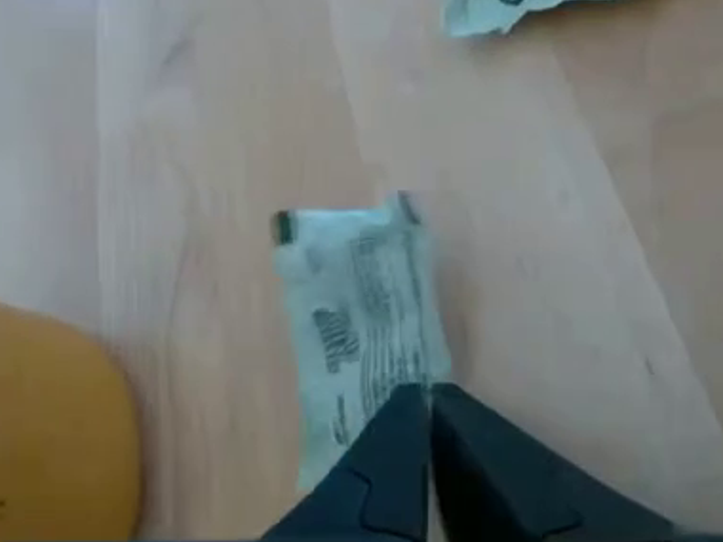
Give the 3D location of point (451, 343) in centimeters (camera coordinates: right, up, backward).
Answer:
(1.8, -1.4, -12.0)

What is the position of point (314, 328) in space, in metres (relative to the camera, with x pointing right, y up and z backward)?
(-0.010, -0.012, -0.132)

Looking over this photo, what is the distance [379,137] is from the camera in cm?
14.7

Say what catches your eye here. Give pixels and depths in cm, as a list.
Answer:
- sachet (364, 328): 12.7 cm
- bench (664, 290): 10.2 cm

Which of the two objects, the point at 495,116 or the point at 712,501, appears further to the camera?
the point at 495,116

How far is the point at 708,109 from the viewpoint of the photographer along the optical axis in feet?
0.354

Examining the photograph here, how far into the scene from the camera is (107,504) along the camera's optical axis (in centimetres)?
14.1

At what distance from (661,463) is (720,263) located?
0.110ft

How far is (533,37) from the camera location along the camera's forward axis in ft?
0.434

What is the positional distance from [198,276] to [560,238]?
9.7 cm

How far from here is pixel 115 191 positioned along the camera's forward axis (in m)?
0.202

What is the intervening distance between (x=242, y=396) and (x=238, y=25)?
0.116 meters

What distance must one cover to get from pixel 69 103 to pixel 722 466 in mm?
240

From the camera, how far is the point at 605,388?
102mm

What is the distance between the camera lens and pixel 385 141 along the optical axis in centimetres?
14.6

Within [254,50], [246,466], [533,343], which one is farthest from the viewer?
[254,50]

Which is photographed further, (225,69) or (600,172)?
(225,69)

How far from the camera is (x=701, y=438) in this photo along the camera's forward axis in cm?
9.3
